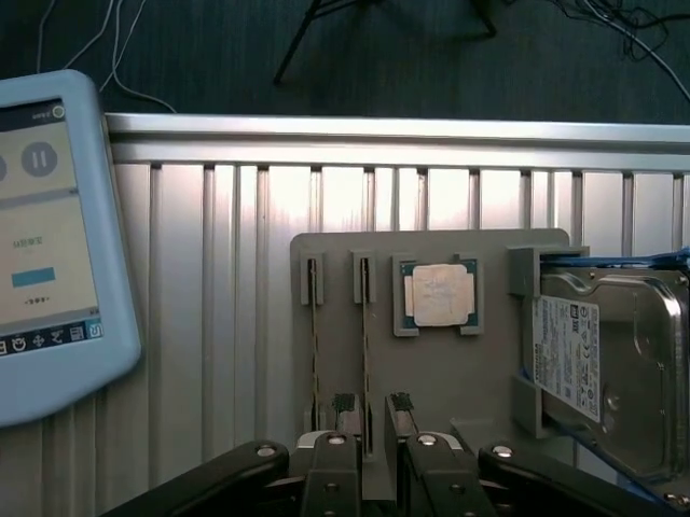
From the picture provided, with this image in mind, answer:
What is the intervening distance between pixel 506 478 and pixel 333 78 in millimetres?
1177

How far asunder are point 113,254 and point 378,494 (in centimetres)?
25.1

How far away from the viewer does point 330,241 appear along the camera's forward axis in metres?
0.31

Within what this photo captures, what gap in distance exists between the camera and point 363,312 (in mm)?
288

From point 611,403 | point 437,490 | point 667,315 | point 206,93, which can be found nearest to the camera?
point 437,490

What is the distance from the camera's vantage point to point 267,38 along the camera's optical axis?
1138 mm

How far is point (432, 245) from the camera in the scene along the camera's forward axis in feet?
1.02

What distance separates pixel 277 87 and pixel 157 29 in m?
0.37

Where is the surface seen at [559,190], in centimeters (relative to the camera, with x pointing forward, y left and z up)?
(32.2, -16.4, 5.6)

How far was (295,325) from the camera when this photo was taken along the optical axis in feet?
1.02

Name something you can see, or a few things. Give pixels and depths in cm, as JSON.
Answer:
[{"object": "grey holder", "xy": [491, 377], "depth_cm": 31.2}, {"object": "hard drive", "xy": [604, 367], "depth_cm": 21.3}, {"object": "ram", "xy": [366, 345], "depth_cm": 29.1}, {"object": "CPU chip", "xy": [437, 294], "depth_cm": 29.8}, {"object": "teach pendant", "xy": [43, 248], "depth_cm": 28.3}]

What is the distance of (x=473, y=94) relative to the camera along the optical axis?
1140mm

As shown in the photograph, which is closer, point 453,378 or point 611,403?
point 611,403

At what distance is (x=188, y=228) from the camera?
31.6 centimetres

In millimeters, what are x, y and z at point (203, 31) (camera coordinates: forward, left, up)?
(1139, 380, 629)

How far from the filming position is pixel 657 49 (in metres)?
1.16

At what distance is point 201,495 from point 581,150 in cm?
34.9

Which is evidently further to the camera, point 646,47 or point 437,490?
point 646,47
